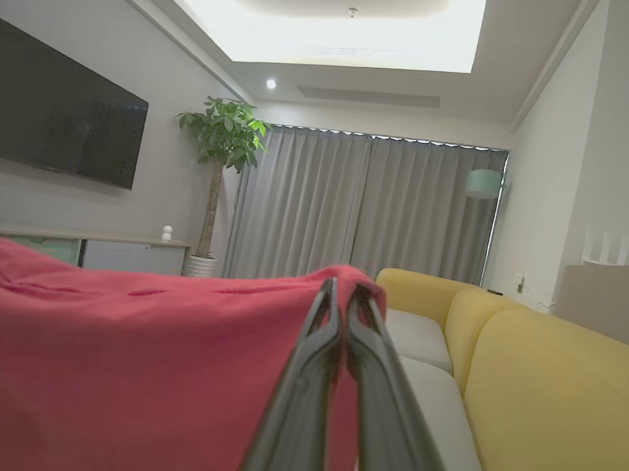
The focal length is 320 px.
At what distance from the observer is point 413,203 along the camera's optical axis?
3.40m

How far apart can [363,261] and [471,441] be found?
9.043 feet

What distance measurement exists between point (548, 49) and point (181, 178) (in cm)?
320.1

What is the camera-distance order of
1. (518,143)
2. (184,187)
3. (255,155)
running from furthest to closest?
1. (255,155)
2. (184,187)
3. (518,143)

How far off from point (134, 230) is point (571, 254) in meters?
3.05

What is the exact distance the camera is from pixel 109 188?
8.468 feet

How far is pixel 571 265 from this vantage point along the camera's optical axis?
4.072ft

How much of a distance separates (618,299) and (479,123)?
286.9cm

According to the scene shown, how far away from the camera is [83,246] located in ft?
6.94

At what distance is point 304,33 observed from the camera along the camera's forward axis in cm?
277.5

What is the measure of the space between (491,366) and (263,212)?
333.4 centimetres

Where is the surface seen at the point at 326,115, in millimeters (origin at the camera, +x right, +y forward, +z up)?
(146, 3832, 1381)

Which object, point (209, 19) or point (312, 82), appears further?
point (312, 82)

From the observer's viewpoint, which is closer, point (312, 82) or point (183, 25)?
point (183, 25)

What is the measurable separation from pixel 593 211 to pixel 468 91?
205.1 cm

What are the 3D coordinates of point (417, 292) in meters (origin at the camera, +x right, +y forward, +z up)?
(0.803, 2.449, -0.448)

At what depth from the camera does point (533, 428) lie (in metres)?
0.53

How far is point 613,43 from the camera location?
1.34 metres

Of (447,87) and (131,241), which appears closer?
(131,241)

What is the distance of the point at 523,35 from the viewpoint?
2165mm

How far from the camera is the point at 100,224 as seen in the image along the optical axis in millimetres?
2557

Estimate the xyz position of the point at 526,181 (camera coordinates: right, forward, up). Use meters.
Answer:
(1.526, 2.229, 0.395)

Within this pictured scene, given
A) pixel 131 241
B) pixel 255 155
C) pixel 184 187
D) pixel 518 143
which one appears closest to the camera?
pixel 131 241
